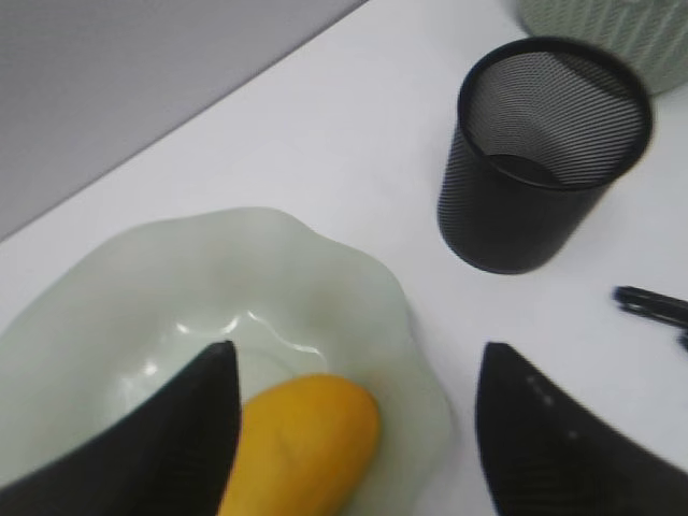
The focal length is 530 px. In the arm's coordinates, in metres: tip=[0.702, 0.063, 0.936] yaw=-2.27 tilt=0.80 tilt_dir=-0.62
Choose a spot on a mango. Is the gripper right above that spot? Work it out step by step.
Mango: at (306, 441)
Where the gripper would land: (371, 429)
Gap right in the picture ~ -0.027 m
Gap up in the picture ~ -0.005 m
Picture right, in the arm's axes = (cos(yaw), sin(yaw)) = (cos(-2.27), sin(-2.27)) = (-0.644, -0.765)
Picture up, in the arm's axes = (-sin(yaw), cos(yaw)) = (0.765, -0.644)
Move = gap right * picture right + gap up * picture up = -0.027 * (-0.644, -0.765) + (-0.005) * (0.765, -0.644) = (0.014, 0.024) m
New position = tip + move = (0.702, 0.063) + (0.014, 0.024) = (0.716, 0.087) m
Distance to move = sqrt(0.014**2 + 0.024**2) = 0.028 m
Lined up (within 0.02 m)? 0.028 >= 0.02, so no
